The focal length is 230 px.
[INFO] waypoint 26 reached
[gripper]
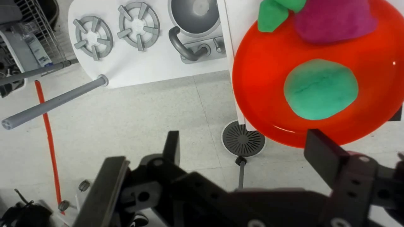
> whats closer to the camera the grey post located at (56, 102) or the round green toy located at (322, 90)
It looks like the round green toy is nearer.
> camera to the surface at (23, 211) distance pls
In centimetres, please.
About 196.1cm.
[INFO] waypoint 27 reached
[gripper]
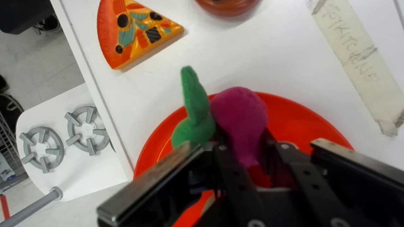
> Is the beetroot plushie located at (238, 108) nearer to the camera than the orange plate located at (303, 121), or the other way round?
The beetroot plushie.
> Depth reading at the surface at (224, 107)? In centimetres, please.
Maybe 14.9cm.
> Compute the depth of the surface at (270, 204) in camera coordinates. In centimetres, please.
Somewhere near 7.7cm.
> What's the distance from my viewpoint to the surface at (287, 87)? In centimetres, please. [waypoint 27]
Its depth is about 18.6cm.
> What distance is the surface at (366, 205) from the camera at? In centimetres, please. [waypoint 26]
Around 7.9cm.
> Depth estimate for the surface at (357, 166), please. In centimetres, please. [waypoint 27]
10.1cm or so.
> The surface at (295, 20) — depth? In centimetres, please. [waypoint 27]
I'd estimate 17.7cm.
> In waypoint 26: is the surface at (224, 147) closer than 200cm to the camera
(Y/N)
Y.
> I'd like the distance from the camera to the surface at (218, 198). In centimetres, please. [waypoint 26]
8.3cm or so.
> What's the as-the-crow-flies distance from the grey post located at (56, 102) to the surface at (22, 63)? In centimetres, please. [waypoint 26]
~76.4cm
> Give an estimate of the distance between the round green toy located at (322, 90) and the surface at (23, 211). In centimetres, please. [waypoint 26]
252.9cm or so.
